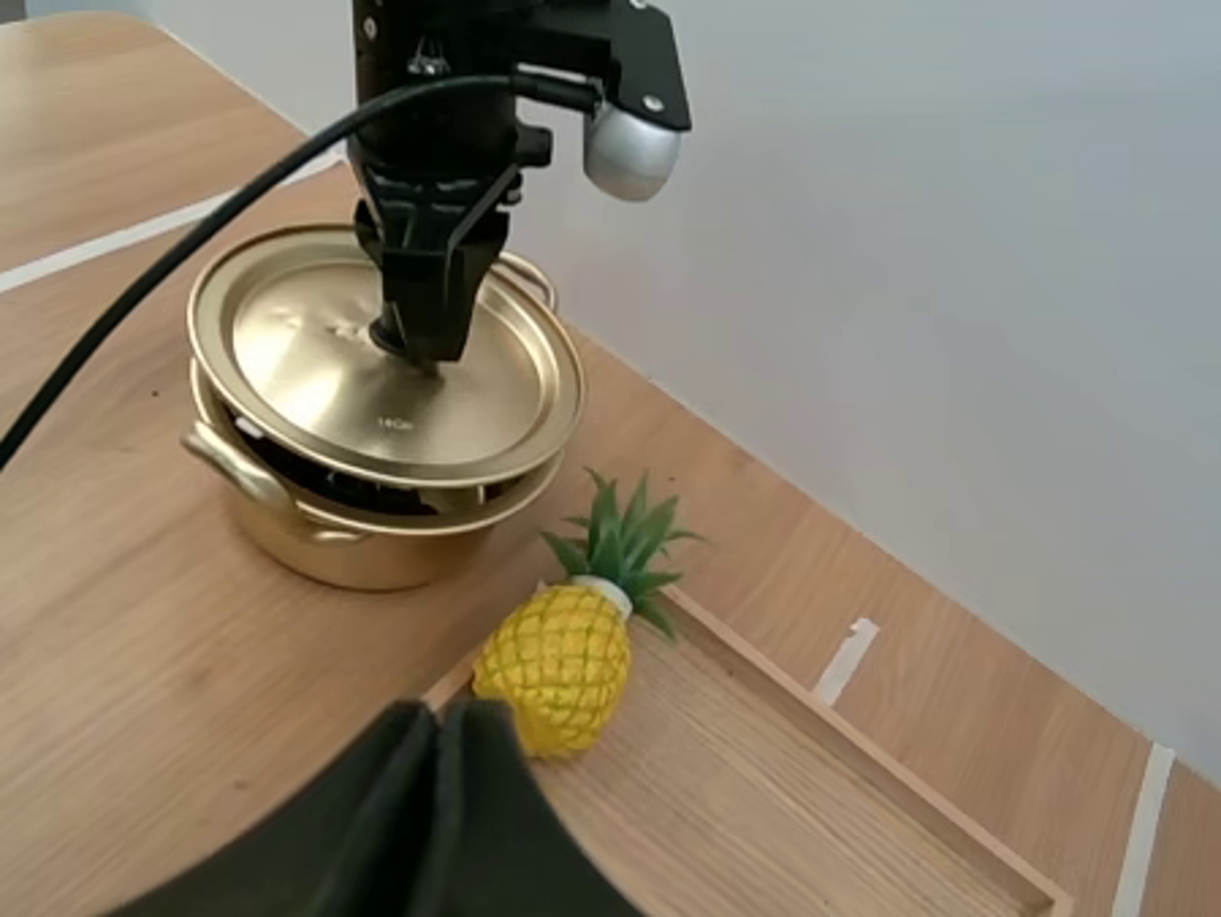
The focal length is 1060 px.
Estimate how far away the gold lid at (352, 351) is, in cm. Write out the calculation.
Actual size ~ 16.6 cm
Opposite edges: (191, 308), (578, 413)
Apparent size = sqrt((578 - 191)**2 + (413 - 308)**2) = 401 px
Depth = focal length * actual size / apparent size = 1060 * 16.6 / 401 = 43.9 cm
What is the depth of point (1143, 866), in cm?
50.0
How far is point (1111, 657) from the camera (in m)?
0.55
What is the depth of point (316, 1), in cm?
65.3
